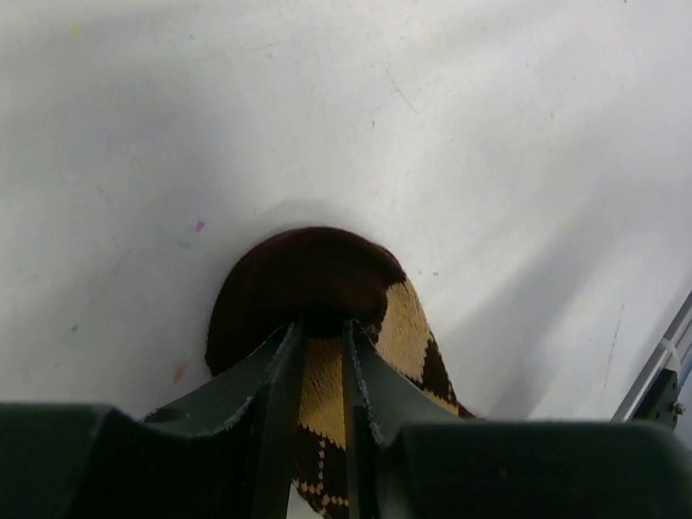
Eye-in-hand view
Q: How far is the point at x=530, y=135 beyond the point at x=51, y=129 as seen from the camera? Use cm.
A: 12.9cm
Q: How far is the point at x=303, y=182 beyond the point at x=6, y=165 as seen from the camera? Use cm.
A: 5.1cm
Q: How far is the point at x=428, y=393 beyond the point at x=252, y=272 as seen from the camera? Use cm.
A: 4.4cm
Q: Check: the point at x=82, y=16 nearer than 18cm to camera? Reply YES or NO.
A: YES
